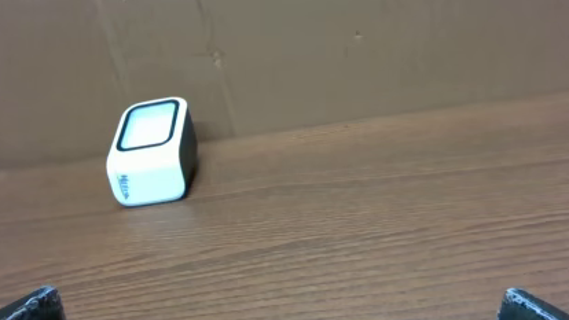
Prompt: What distance separates point (x=158, y=269) from point (x=216, y=3) in mm?
Response: about 346 millimeters

Prompt: Depth estimate for point (x=408, y=4), please. Use mm.
Response: about 550 millimeters

Prompt: Which sits closer to the camera, point (x=158, y=269) or point (x=242, y=87), in this frame?
Response: point (x=158, y=269)

Prompt: How far back from point (x=494, y=187) is point (x=282, y=177) along the optical axis in mm?
Response: about 99 millimeters

